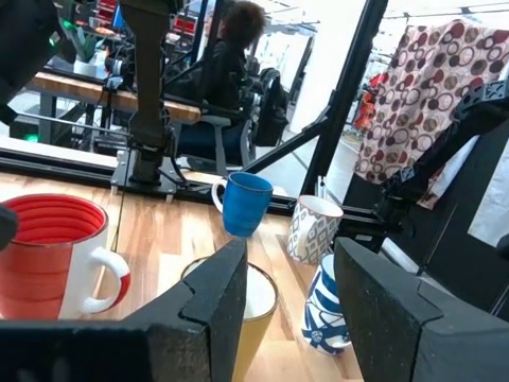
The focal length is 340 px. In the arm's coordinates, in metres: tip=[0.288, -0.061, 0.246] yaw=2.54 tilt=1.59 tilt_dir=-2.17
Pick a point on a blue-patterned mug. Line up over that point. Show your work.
Blue-patterned mug: at (323, 327)
Going straight down, the gripper lands: below the image
Gap right in the image ≈ 0.118 m
Gap up in the image ≈ 0.245 m
Image right, in the arm's axes = (cos(yaw), sin(yaw)) = (cos(2.54), sin(2.54)) = (-0.824, 0.566)
Image up, in the arm's axes = (-sin(yaw), cos(yaw)) = (-0.566, -0.824)
Move = gap right × image right + gap up × image up = 0.118 × (-0.824, 0.566) + 0.245 × (-0.566, -0.824) = (-0.236, -0.135) m
New position = tip + move = (0.288, -0.061) + (-0.236, -0.135) = (0.052, -0.196) m
Distance to move = √((-0.236)² + (-0.135)²) = 0.272 m
Lined up before moving (within 0.02 m)? 0.272 ≥ 0.02, so no
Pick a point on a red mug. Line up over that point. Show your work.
Red mug: at (44, 272)
Going straight down, the gripper lands: below the image
Gap right in the image ≈ -0.149 m
Gap up in the image ≈ 0.126 m
Image right, in the arm's axes = (cos(yaw), sin(yaw)) = (cos(2.54), sin(2.54)) = (-0.824, 0.566)
Image up, in the arm's axes = (-sin(yaw), cos(yaw)) = (-0.566, -0.824)
Move = gap right × image right + gap up × image up = -0.149 × (-0.824, 0.566) + 0.126 × (-0.566, -0.824) = (0.051, -0.188) m
New position = tip + move = (0.288, -0.061) + (0.051, -0.188) = (0.339, -0.249) m
Distance to move = √(0.051² + (-0.188)²) = 0.195 m
Lined up before moving (within 0.02 m)? 0.195 ≥ 0.02, so no
